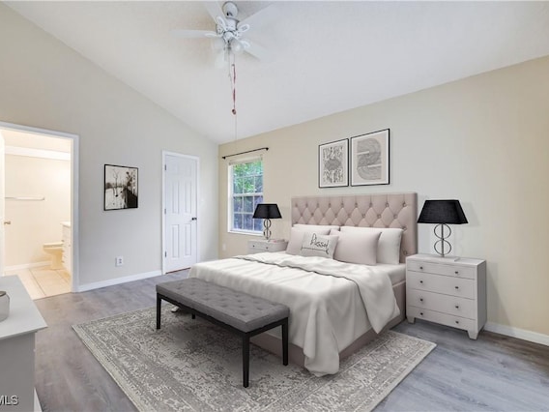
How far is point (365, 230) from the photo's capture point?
3.45 m

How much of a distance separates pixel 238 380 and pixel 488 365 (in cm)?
184

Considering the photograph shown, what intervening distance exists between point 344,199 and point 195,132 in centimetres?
308

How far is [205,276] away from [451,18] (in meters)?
3.10

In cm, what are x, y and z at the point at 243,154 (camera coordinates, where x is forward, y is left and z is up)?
(539, 58, 95)

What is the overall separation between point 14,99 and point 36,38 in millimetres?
841

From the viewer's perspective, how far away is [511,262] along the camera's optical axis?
278cm

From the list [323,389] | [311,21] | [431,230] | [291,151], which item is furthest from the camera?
[291,151]

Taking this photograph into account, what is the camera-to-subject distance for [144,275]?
4.64m

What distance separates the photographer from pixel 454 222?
2.73 m

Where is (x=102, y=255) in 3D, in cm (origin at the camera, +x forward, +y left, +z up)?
(415, 248, -72)

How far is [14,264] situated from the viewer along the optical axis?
16.8 feet

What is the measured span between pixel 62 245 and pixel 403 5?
6114 millimetres

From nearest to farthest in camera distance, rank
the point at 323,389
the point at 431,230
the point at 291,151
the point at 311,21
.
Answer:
the point at 323,389 < the point at 311,21 < the point at 431,230 < the point at 291,151

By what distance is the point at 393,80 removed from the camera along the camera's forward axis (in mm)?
3276

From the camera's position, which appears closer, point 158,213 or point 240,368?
point 240,368

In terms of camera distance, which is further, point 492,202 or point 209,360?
point 492,202

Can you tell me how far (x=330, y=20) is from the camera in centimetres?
270

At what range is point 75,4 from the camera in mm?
3109

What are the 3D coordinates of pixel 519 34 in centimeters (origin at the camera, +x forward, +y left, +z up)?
(249, -198, 139)

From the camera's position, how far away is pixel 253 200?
5.34 meters

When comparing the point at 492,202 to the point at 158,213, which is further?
the point at 158,213

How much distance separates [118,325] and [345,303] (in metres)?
2.18
